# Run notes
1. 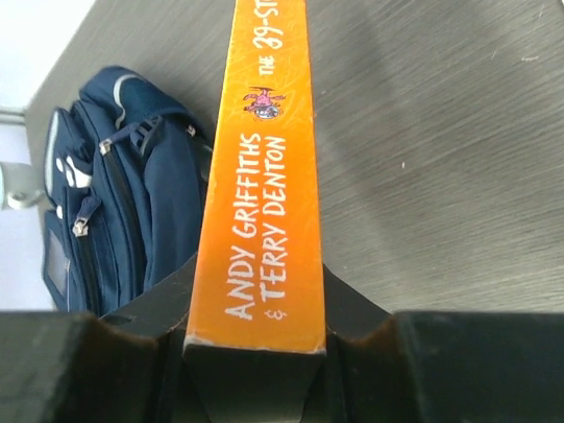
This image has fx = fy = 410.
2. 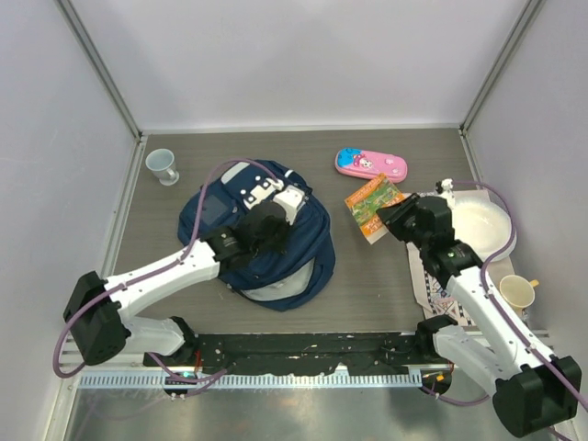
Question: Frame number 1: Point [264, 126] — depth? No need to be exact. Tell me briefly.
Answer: Measured from the camera, point [264, 126] is 9 centimetres away.

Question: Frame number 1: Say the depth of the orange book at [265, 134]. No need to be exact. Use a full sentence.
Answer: The photo places the orange book at [265, 134] at a depth of 9 centimetres.

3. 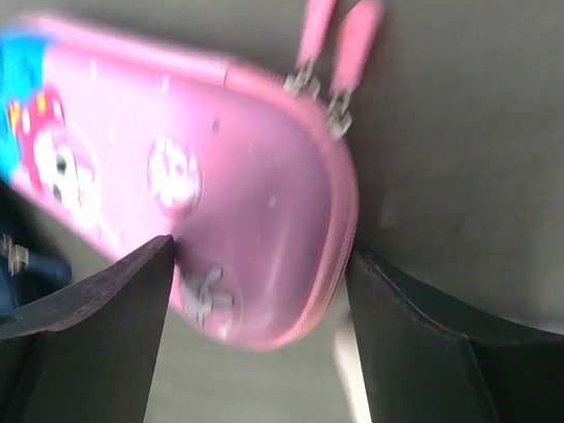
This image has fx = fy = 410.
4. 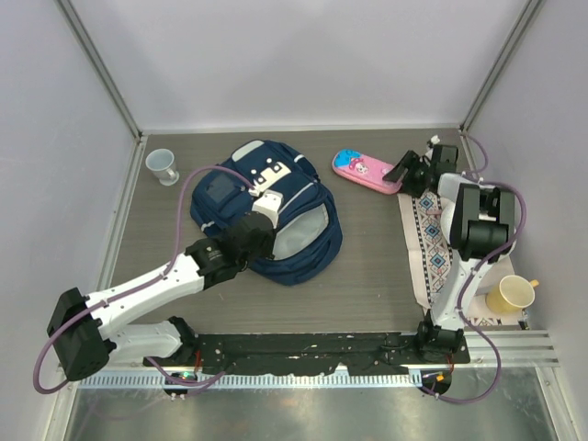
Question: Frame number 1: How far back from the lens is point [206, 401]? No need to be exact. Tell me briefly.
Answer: In camera coordinates, point [206, 401] has a depth of 8 centimetres.

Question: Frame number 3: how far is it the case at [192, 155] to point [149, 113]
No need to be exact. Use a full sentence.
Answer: The straight-line distance between the case at [192, 155] and point [149, 113] is 2 centimetres.

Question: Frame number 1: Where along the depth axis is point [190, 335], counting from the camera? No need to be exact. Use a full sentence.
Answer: Seen from the camera, point [190, 335] lies at a depth of 7 centimetres.

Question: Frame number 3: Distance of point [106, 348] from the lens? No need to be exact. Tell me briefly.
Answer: Along the camera's viewing axis, point [106, 348] is 9 centimetres out.

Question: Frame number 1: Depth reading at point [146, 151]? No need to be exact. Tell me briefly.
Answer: The z-distance from the camera to point [146, 151] is 36 centimetres.

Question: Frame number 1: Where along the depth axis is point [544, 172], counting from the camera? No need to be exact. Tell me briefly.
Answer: Along the camera's viewing axis, point [544, 172] is 23 centimetres out.

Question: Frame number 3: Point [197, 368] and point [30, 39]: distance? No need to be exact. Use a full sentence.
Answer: The direct distance between point [197, 368] and point [30, 39] works out to 18 centimetres.

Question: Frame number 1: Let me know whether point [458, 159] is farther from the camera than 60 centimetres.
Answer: No

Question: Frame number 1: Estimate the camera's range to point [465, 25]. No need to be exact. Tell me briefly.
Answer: The camera is separated from point [465, 25] by 25 centimetres.

